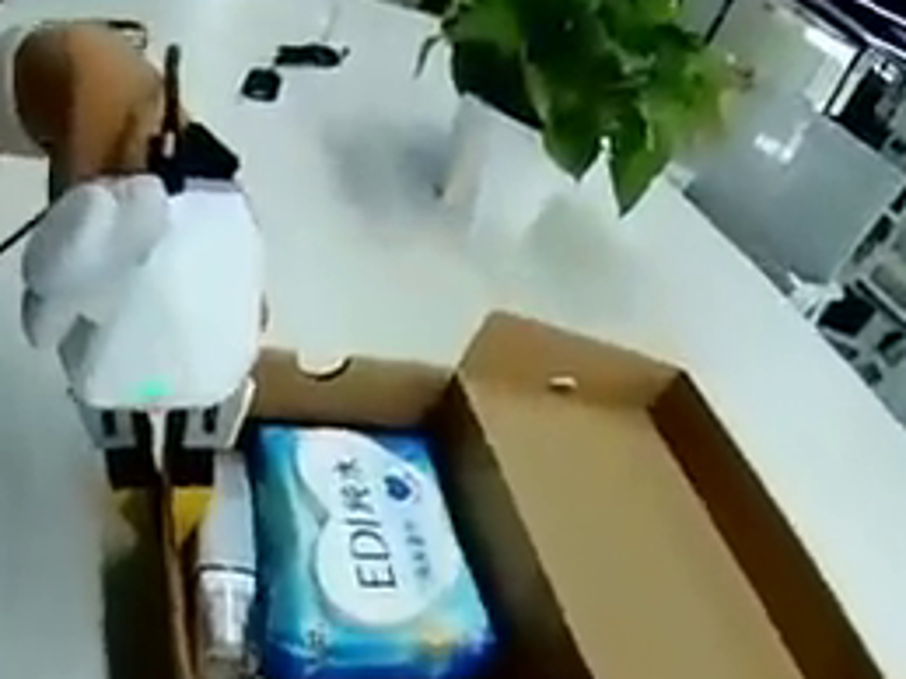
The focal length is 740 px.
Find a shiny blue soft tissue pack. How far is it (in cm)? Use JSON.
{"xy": [369, 607], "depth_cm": 29.5}
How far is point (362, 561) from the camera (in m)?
0.31
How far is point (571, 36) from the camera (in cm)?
65.7
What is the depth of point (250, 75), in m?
0.85
